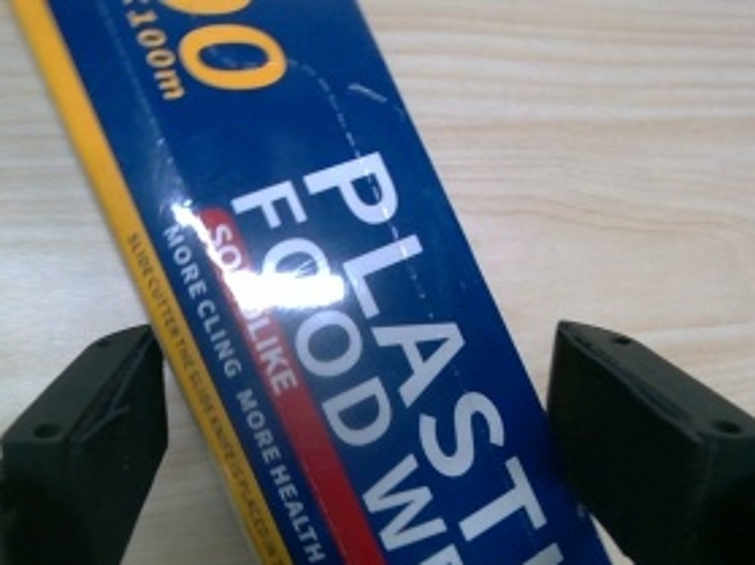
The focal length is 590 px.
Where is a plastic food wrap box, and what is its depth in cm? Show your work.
Position in the image: (342, 355)
Edge pixels: (181, 389), (473, 258)
Size in pixels = √((473 − 181)² + (389 − 258)²) = 320 px
Actual size ≈ 5.2 cm
Depth = focal length × actual size / size in pixels = 590 × 5.2 / 320 = 9.6 cm
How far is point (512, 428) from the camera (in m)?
0.095
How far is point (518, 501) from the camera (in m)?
0.092
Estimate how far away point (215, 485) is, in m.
0.133
